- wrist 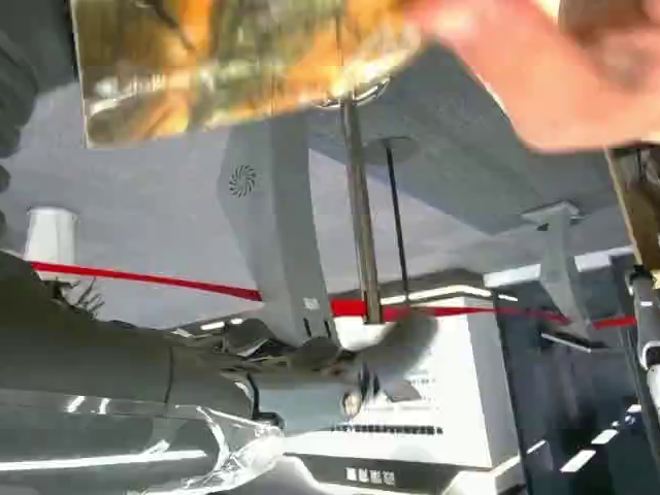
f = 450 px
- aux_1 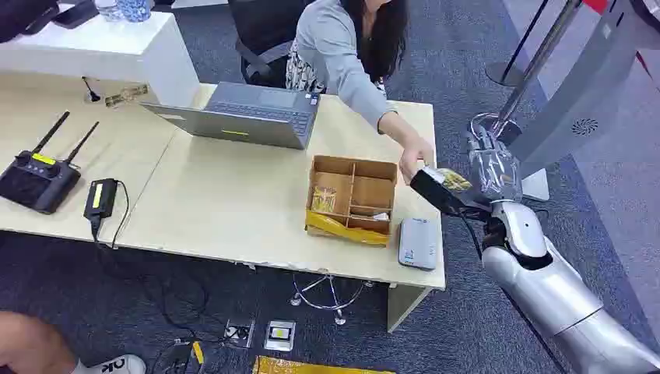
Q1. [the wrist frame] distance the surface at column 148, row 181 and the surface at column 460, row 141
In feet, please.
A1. 5 feet

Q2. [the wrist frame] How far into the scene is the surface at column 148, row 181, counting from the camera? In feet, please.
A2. 7 feet

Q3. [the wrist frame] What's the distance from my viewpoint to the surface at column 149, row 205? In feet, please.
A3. 8 feet

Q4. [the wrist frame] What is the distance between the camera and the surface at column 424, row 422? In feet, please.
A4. 17 feet

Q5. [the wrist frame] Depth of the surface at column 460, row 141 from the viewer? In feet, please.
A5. 7 feet

